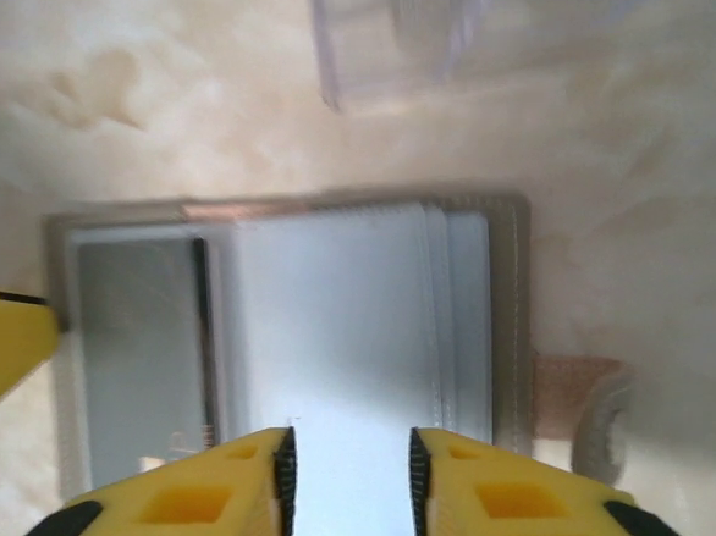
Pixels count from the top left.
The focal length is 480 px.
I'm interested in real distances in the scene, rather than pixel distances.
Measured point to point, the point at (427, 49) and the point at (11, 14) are 15.7 cm apart.
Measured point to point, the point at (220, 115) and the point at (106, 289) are 6.9 cm apart.
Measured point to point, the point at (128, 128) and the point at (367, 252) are 9.7 cm apart.
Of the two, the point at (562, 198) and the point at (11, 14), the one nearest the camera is the point at (562, 198).
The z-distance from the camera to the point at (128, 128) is 15.9 cm.
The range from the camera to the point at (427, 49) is 12.5 cm.
